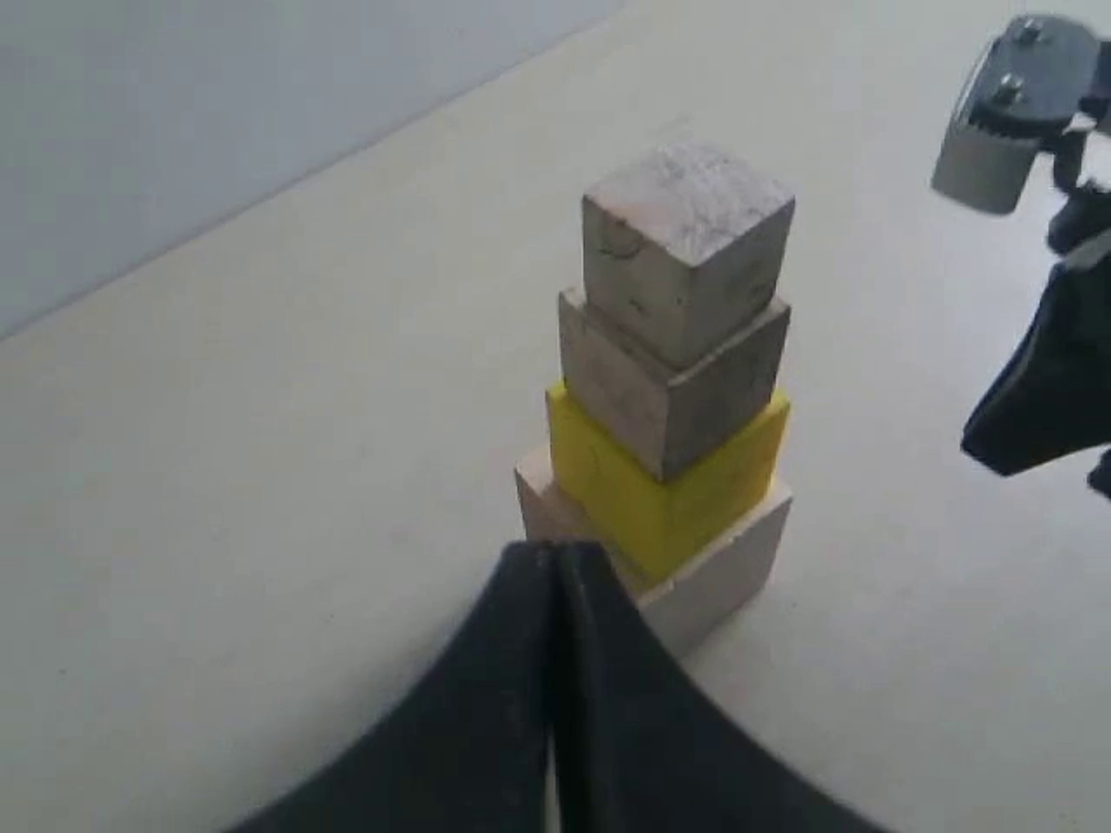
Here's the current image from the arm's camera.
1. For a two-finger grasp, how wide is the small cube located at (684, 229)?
I'd say 58 mm.
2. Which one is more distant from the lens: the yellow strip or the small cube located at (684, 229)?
The more distant is the yellow strip.
